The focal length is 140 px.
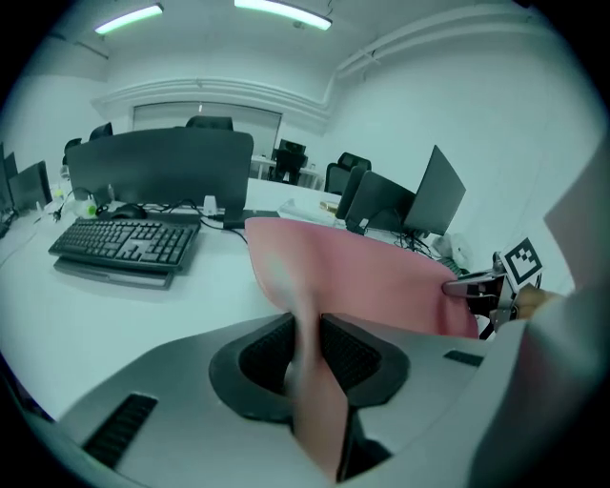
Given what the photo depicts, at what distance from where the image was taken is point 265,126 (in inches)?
99.88

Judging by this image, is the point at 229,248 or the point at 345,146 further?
the point at 345,146

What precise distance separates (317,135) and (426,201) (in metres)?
3.239

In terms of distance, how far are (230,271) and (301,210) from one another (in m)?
0.396

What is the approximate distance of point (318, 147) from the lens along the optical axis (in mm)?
2974

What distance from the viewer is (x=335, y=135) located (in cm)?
241.5

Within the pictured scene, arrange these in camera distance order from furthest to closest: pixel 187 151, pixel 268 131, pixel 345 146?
pixel 268 131
pixel 345 146
pixel 187 151

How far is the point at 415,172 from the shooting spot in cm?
117.0

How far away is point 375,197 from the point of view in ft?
1.839

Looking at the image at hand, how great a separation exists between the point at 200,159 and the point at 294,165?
91.71 inches

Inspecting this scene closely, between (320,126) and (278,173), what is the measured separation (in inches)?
65.24

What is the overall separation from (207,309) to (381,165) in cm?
207.2

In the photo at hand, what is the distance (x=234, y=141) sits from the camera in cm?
32.5

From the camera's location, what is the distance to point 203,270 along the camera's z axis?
24.6 centimetres

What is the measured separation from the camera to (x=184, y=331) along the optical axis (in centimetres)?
14.9

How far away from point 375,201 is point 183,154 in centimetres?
70.5

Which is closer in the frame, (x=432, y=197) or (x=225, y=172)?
(x=225, y=172)

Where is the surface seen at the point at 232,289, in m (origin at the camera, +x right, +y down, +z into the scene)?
(-0.132, 0.083, 0.235)

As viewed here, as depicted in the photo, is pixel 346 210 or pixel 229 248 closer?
pixel 229 248

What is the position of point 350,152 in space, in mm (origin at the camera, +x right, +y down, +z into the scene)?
(737, -1513, 2087)

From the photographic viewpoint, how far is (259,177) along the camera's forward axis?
2.501 m

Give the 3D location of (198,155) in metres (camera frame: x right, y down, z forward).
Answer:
(-0.301, -0.247, 0.312)

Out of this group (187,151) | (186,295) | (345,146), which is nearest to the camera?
(186,295)
